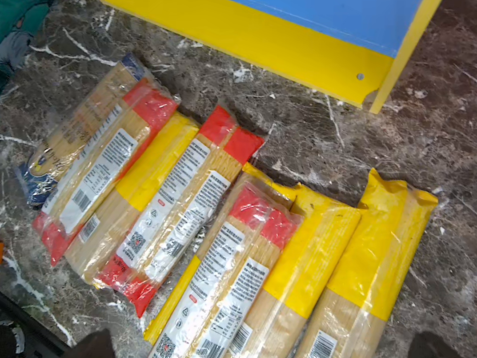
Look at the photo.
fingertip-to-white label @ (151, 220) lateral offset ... Left: 152 mm
